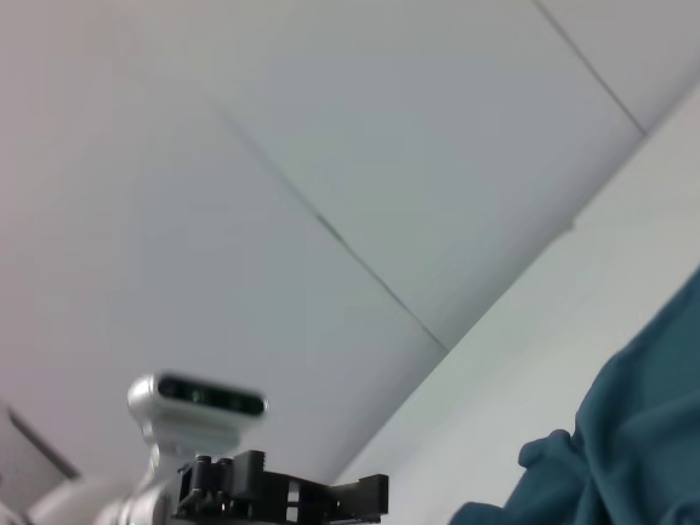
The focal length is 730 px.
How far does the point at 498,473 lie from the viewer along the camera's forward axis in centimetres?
58.1

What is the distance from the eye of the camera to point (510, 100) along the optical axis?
3.187 ft

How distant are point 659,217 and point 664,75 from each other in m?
0.366

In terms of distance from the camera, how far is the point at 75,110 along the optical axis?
2.829 feet

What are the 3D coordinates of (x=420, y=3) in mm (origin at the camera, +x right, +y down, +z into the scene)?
(89, -330, 947)

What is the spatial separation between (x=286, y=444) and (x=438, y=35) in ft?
1.806

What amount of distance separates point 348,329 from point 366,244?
110 millimetres

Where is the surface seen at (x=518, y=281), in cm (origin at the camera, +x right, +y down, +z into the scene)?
(21.2, 2.4, 92.3)

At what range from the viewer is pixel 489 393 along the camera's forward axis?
2.345 feet

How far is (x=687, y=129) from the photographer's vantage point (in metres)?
0.894

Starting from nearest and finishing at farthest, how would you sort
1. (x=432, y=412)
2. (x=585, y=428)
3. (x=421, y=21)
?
(x=585, y=428) < (x=432, y=412) < (x=421, y=21)

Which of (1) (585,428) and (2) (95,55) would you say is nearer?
(1) (585,428)

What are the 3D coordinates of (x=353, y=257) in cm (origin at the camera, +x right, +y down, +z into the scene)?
(0.5, -0.6, 92.6)

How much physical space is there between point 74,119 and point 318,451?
0.490 m

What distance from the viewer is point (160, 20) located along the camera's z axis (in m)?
0.884

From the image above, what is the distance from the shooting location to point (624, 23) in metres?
1.004

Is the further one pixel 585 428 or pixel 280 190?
pixel 280 190

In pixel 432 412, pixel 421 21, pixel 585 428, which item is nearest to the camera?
pixel 585 428

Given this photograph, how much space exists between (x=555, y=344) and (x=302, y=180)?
38.3 centimetres

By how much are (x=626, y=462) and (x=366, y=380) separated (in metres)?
0.515

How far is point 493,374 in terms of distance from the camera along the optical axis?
0.746m

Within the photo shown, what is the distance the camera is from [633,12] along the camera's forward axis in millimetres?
1007
